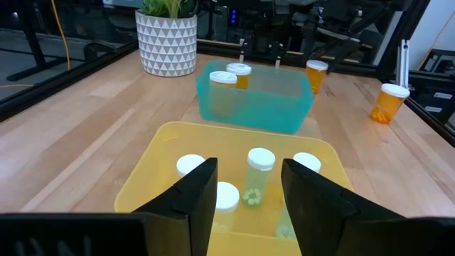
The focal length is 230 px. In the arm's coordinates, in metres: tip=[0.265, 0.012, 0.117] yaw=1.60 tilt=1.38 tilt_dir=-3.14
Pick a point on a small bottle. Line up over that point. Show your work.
Small bottle: at (261, 157)
Spot straight below the gripper: below the image
Offset right in the image ≈ 0.029 m
Offset up in the image ≈ 0.096 m
Image right, in the arm's axes = (cos(yaw), sin(yaw)) = (cos(1.60), sin(1.60)) = (-0.029, 1.000)
Image up, in the arm's axes = (-sin(yaw), cos(yaw)) = (-1.000, -0.029)
Move = offset right * image right + offset up * image up = 0.029 * (-0.029, 1.000) + 0.096 * (-1.000, -0.029) = (-0.097, 0.026) m
Goal = tip + move = (0.265, 0.012) + (-0.097, 0.026) = (0.168, 0.038) m
Distance to move = sqrt((-0.097)^2 + 0.026^2) = 0.100 m
Lined up before the move (within 0.02 m)? 0.100 >= 0.02, so no
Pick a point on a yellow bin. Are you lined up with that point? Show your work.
Yellow bin: at (182, 138)
Spot straight below the gripper: below the image
Offset right in the image ≈ -0.055 m
Offset up in the image ≈ 0.137 m
Image right, in the arm's axes = (cos(yaw), sin(yaw)) = (cos(1.60), sin(1.60)) = (-0.029, 1.000)
Image up, in the arm's axes = (-sin(yaw), cos(yaw)) = (-1.000, -0.029)
Move = offset right * image right + offset up * image up = -0.055 * (-0.029, 1.000) + 0.137 * (-1.000, -0.029) = (-0.135, -0.059) m
Goal = tip + move = (0.265, 0.012) + (-0.135, -0.059) = (0.130, -0.047) m
Distance to move = sqrt((-0.135)^2 + (-0.059)^2) = 0.147 m
Lined up (within 0.02 m)? 0.147 >= 0.02, so no
